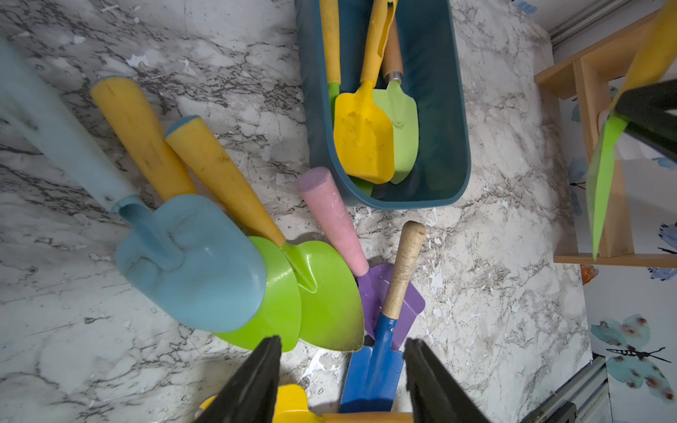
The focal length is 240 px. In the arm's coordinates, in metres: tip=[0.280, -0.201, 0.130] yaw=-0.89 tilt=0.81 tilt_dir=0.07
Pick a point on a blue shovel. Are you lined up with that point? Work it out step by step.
Blue shovel: at (374, 369)
Where the gripper would land, going straight down: (273, 307)
Error right in the image: about 0.101 m
Error up in the image: about -0.063 m
Image right, in the arm's axes = (cos(yaw), sin(yaw)) = (cos(-0.89), sin(-0.89)) = (0.629, -0.777)
Image up, in the arm's axes = (-sin(yaw), cos(yaw)) = (0.777, 0.629)
Move = error right * image right + error up * image up = 0.101 * (0.629, -0.777) + (-0.063) * (0.777, 0.629) = (0.015, -0.118) m
Goal = tip + move = (0.280, -0.201) + (0.015, -0.118) = (0.295, -0.319) m
Distance to move = sqrt(0.015^2 + (-0.118)^2) = 0.119 m
Lined up (within 0.02 m)? 0.119 >= 0.02, so no
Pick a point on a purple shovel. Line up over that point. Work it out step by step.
Purple shovel: at (316, 185)
Where the gripper would land, going straight down: (273, 307)
Error right in the image: about 0.011 m
Error up in the image: about 0.079 m
Image right, in the arm's axes = (cos(yaw), sin(yaw)) = (cos(-0.89), sin(-0.89)) = (0.629, -0.777)
Image up, in the arm's axes = (-sin(yaw), cos(yaw)) = (0.777, 0.629)
Move = error right * image right + error up * image up = 0.011 * (0.629, -0.777) + 0.079 * (0.777, 0.629) = (0.068, 0.041) m
Goal = tip + move = (0.280, -0.201) + (0.068, 0.041) = (0.348, -0.160) m
Distance to move = sqrt(0.068^2 + 0.041^2) = 0.079 m
Lined up before the move (within 0.02 m)? 0.079 >= 0.02, so no
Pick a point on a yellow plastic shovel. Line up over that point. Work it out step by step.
Yellow plastic shovel: at (363, 127)
Where the gripper would land, going straight down: (273, 307)
Error right in the image: about 0.086 m
Error up in the image: about 0.162 m
Image right, in the arm's axes = (cos(yaw), sin(yaw)) = (cos(-0.89), sin(-0.89)) = (0.629, -0.777)
Image up, in the arm's axes = (-sin(yaw), cos(yaw)) = (0.777, 0.629)
Move = error right * image right + error up * image up = 0.086 * (0.629, -0.777) + 0.162 * (0.777, 0.629) = (0.180, 0.035) m
Goal = tip + move = (0.280, -0.201) + (0.180, 0.035) = (0.460, -0.166) m
Distance to move = sqrt(0.180^2 + 0.035^2) = 0.183 m
Lined up before the move (within 0.02 m)? 0.183 >= 0.02, so no
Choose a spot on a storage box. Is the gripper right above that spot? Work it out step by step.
Storage box: at (435, 182)
Where the gripper would land, going straight down: (273, 307)
Error right in the image: about 0.167 m
Error up in the image: about 0.111 m
Image right, in the arm's axes = (cos(yaw), sin(yaw)) = (cos(-0.89), sin(-0.89)) = (0.629, -0.777)
Image up, in the arm's axes = (-sin(yaw), cos(yaw)) = (0.777, 0.629)
Move = error right * image right + error up * image up = 0.167 * (0.629, -0.777) + 0.111 * (0.777, 0.629) = (0.191, -0.060) m
Goal = tip + move = (0.280, -0.201) + (0.191, -0.060) = (0.471, -0.261) m
Distance to move = sqrt(0.191^2 + (-0.060)^2) = 0.200 m
Lined up (within 0.02 m)? 0.200 >= 0.02, so no
